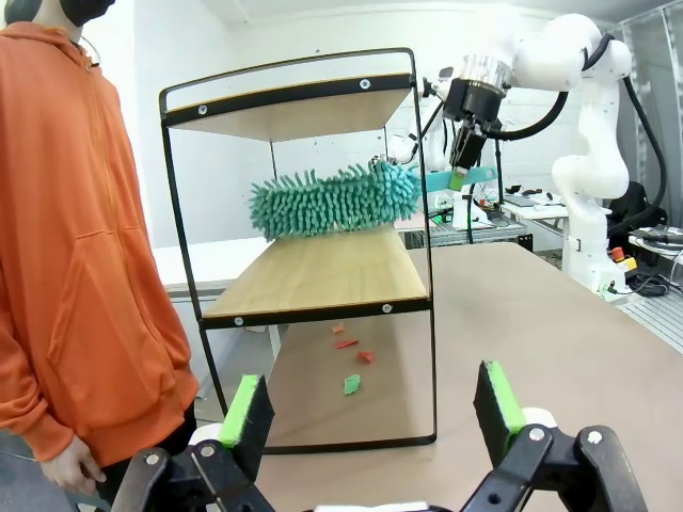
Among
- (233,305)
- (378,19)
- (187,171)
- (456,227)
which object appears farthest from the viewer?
(378,19)

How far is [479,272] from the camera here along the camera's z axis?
85.0cm

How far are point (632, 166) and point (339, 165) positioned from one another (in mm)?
2772

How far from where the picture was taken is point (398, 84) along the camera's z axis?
26.8 cm

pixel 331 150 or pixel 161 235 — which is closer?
pixel 161 235

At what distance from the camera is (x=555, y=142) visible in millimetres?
3351

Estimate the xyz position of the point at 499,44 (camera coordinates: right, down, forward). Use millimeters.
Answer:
(259, -356, 527)

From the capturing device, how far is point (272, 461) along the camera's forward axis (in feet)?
1.156

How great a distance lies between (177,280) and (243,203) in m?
2.367

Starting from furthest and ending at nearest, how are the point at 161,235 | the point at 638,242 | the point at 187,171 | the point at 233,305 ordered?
the point at 187,171 > the point at 161,235 > the point at 638,242 > the point at 233,305

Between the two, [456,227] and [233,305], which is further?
[456,227]

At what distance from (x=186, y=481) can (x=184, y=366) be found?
0.616 meters

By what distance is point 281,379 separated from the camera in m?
0.511

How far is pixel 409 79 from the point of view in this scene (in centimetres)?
26.7

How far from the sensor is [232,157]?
3.187 m

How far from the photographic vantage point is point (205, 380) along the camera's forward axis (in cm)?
200.9

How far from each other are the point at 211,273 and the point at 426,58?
3.087 metres

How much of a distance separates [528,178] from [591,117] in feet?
9.767

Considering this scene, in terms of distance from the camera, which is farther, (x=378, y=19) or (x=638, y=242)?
(x=378, y=19)

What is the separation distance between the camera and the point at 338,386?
482mm

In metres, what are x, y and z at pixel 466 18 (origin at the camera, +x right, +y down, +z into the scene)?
(1.211, -2.354, 3.092)

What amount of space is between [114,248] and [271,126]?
29.1cm

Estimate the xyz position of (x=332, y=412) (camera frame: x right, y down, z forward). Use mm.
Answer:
(-11, 175, 428)
